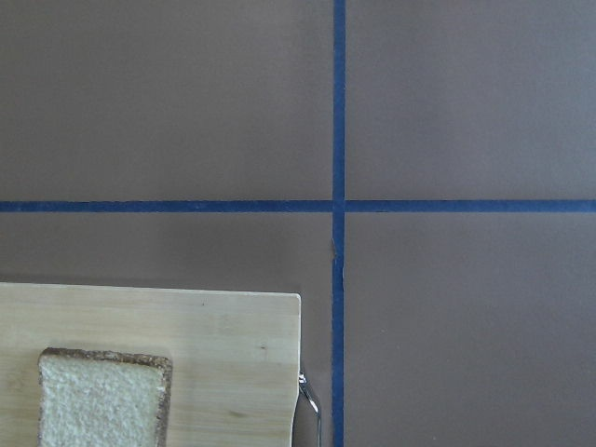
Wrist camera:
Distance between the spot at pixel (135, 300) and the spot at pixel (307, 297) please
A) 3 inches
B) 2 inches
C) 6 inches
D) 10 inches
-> C
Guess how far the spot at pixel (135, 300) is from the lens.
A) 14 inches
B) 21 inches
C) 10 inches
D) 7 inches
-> A
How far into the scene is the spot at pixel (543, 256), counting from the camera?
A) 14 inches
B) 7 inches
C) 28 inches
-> A
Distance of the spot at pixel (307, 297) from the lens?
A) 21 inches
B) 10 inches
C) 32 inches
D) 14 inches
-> D
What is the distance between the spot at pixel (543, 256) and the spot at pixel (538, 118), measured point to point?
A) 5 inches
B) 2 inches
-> A
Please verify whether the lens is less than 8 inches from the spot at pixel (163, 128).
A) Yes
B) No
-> B
